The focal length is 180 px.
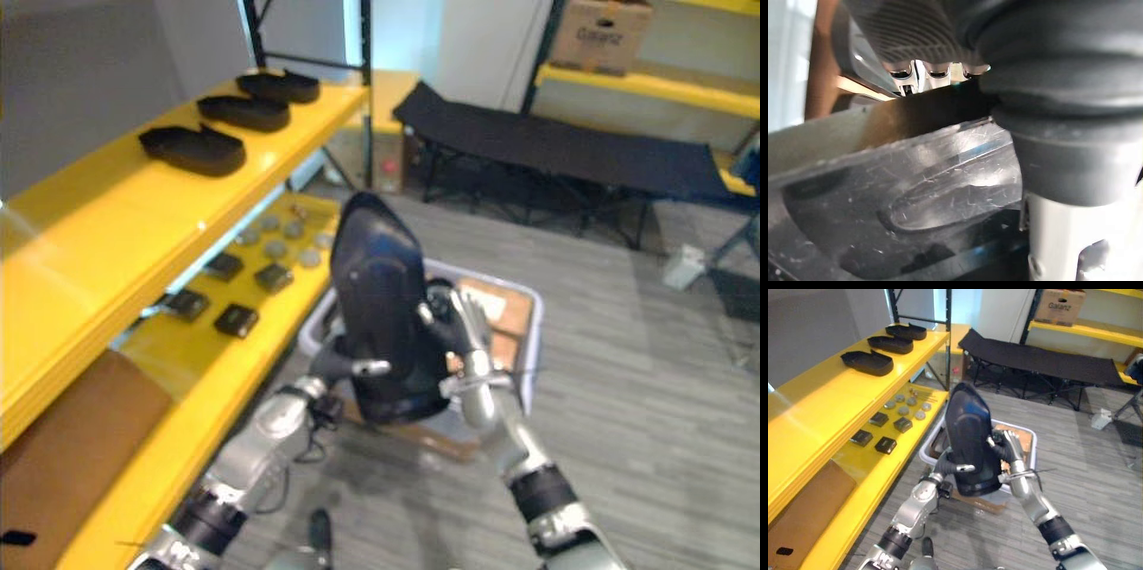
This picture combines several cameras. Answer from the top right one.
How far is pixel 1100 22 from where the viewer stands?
3.7 centimetres

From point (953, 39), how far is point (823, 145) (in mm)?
77

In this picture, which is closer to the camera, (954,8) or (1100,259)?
(954,8)

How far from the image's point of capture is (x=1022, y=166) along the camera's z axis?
2.46 inches

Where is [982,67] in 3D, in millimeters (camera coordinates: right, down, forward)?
(12, -41, 91)

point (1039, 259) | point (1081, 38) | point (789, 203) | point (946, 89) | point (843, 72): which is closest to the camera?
point (1081, 38)

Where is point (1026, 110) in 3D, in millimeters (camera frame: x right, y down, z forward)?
(20, -10, 52)

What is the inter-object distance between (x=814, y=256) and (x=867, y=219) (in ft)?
0.16

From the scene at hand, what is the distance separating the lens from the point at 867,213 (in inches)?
5.73

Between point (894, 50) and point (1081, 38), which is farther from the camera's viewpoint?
point (894, 50)

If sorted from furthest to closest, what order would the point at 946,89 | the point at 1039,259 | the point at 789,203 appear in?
the point at 789,203 > the point at 946,89 > the point at 1039,259

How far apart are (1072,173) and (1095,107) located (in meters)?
0.02

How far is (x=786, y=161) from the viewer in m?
0.08

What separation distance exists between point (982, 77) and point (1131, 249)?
186mm

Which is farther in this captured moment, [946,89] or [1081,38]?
[946,89]

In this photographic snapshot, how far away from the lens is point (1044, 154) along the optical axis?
0.05 metres

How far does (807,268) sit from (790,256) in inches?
0.82

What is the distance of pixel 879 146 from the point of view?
8.3cm

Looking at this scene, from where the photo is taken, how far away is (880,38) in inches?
2.75

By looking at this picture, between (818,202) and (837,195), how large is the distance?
0.01 metres

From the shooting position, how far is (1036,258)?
2.76 inches

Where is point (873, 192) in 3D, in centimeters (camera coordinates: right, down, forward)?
(-6.6, 3.6, 13.5)

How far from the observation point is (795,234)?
12.6cm
